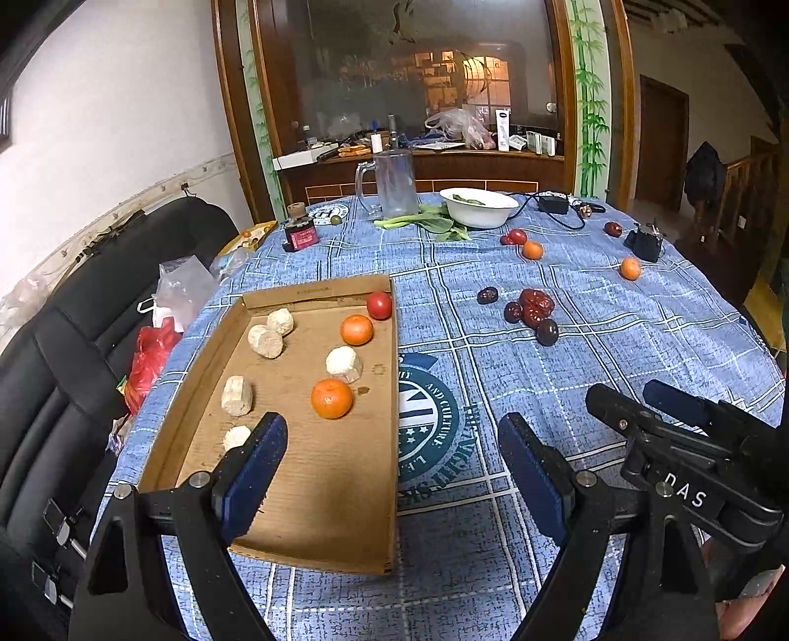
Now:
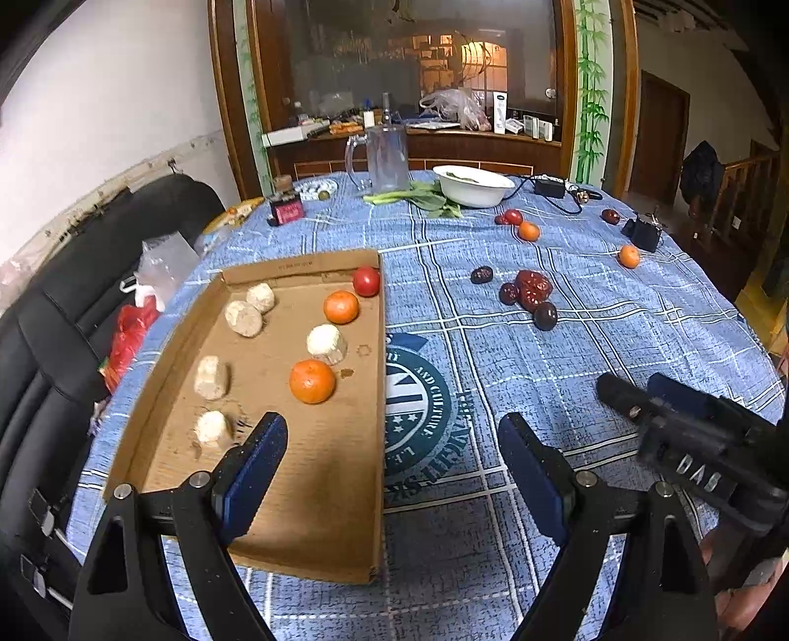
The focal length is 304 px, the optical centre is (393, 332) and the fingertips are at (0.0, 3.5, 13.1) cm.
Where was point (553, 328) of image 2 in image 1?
[554, 344]
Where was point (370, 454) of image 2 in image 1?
[385, 463]
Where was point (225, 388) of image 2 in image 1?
[250, 405]
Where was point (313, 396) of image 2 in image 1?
[333, 412]
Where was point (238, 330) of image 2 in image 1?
[261, 352]
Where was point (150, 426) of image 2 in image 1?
[178, 441]
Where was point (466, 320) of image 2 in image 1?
[473, 339]
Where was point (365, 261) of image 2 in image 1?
[378, 285]
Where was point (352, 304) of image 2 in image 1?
[367, 327]
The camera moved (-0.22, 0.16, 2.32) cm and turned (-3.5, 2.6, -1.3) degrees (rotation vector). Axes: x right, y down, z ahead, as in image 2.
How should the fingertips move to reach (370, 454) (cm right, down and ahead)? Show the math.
Same point in image 1: (385, 463)
Lens distortion: too large to triangulate
Estimated depth ≈ 19.2 cm
Right of the camera ≈ -1.5 cm
Down from the camera ≈ 8.2 cm
From the fingertips = (right, down, depth) − fingertips = (-1.5, 8.2, 19.2) − (0.0, 3.5, 13.1) = (-1.5, 4.7, 6.1) cm
Would closing now pinch that exact spot? no
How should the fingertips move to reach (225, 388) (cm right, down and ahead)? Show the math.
Same point in image 1: (250, 405)
Lens distortion: too large to triangulate
Estimated depth ≈ 22.7 cm
Right of the camera ≈ -14.3 cm
Down from the camera ≈ 4.8 cm
From the fingertips = (right, down, depth) − fingertips = (-14.3, 4.8, 22.7) − (0.0, 3.5, 13.1) = (-14.3, 1.3, 9.6) cm
Would closing now pinch that exact spot? no
